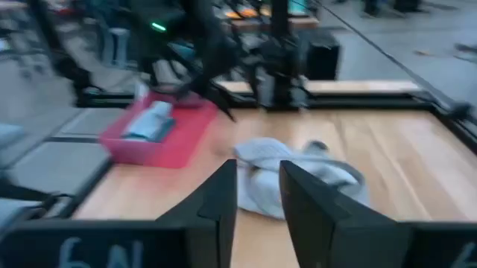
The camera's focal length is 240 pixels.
Q1. What's the vertical misalignment between the gripper heading and the grey towel at pixel x=268, y=190, seen in the wrist cam?
(a) 161 mm up
(b) 161 mm down
A1. b

Q2. How far is the grey towel at pixel x=268, y=190 in front of your fingers, counting only the direction they point?
(a) 789 mm
(b) 126 mm
(c) 232 mm
(d) 428 mm
A2. c

Q3. Is the grey towel at pixel x=268, y=190 on the gripper's right or left side?
(a) left
(b) right
A3. b

